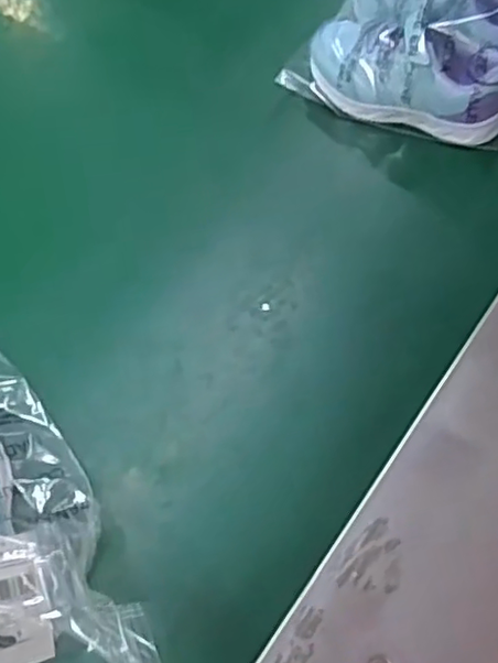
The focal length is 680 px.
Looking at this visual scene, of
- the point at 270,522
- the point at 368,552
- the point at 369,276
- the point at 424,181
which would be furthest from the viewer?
the point at 424,181

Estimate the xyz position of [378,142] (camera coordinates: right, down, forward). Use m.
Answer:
(0.117, -0.161, 0.616)

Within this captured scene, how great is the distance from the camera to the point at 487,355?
47.0cm

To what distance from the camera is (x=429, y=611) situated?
389 mm

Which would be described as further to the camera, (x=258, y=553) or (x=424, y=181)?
(x=424, y=181)

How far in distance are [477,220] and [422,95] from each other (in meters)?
0.117

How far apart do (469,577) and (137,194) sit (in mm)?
428

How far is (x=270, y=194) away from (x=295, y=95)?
10.7 centimetres

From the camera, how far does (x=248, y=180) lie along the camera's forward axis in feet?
2.032

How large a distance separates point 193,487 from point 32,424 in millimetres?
116

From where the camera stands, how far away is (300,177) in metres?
0.609

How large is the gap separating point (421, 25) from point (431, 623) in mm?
452

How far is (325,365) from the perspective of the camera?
1.655 ft

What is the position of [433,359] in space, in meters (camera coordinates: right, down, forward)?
(0.134, 0.022, 0.480)

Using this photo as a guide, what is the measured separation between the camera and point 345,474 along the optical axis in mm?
463

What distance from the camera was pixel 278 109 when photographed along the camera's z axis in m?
0.652

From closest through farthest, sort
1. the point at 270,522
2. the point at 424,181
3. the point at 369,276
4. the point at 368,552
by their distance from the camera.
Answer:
the point at 368,552 → the point at 270,522 → the point at 369,276 → the point at 424,181

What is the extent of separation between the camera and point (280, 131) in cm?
64.0

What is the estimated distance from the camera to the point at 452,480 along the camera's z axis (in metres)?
0.426

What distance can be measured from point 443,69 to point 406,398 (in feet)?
0.909

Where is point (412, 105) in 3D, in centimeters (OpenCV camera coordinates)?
(14.1, -18.5, 59.2)

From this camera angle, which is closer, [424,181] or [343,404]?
[343,404]

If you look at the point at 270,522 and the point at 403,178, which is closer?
the point at 270,522
